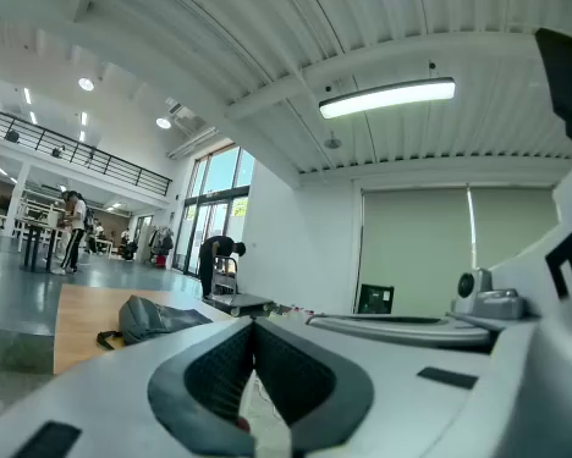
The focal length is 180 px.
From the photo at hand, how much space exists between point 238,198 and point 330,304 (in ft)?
10.842

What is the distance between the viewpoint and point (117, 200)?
4605 mm

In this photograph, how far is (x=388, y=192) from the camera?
3.013m

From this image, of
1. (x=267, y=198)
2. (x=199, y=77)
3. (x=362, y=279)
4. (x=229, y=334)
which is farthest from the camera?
(x=267, y=198)

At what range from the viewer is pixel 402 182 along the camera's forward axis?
9.080 ft

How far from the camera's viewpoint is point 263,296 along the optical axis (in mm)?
3404

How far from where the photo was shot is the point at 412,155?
253.2cm

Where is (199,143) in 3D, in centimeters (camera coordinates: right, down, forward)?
(-279.7, -290.0, 536.1)

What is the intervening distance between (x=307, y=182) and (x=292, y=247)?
1.272m

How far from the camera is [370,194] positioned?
10.277 ft

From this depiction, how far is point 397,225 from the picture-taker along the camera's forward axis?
111.84 inches

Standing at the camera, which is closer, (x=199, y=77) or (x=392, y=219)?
(x=199, y=77)

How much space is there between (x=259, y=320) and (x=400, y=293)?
10.419 ft

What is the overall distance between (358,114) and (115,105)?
252.25 inches

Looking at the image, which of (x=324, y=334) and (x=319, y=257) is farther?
(x=319, y=257)

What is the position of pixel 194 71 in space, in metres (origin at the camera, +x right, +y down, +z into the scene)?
(-0.869, -1.655, 1.394)

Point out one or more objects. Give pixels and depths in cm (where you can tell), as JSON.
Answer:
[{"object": "table", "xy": [82, 321]}, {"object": "backpack", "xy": [155, 315], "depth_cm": 68.2}]

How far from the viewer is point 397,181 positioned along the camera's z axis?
9.209 ft
